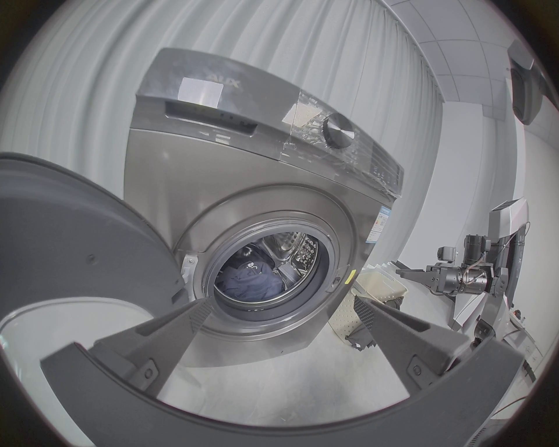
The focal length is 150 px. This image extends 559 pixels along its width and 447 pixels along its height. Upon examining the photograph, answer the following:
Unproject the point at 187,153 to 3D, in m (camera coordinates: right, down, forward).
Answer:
(-0.118, -0.089, 0.165)

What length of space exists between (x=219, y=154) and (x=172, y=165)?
0.210 ft

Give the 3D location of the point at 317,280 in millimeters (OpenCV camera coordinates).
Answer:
(112, 170, 418)

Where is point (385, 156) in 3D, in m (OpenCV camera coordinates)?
(0.250, -0.157, 0.294)

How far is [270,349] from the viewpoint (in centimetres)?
45.8

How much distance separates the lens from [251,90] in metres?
0.156

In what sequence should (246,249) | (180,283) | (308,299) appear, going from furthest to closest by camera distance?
(246,249) > (308,299) > (180,283)

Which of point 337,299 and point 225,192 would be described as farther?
point 337,299

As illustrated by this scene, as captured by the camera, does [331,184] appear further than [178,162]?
Yes

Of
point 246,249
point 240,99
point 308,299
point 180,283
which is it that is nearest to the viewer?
point 240,99

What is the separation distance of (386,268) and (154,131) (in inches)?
97.99

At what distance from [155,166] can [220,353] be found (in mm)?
531

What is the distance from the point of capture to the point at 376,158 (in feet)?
0.916

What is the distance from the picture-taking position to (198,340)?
1.012 ft

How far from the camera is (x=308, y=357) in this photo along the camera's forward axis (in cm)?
55.7

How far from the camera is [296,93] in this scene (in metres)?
0.181

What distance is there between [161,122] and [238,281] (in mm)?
478

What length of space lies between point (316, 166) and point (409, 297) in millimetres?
1930

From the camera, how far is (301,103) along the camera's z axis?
0.613 feet

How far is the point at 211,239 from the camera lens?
0.769ft

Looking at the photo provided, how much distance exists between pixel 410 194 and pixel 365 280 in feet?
4.549

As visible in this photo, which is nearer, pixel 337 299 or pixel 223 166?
pixel 223 166

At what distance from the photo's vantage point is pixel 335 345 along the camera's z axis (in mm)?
639
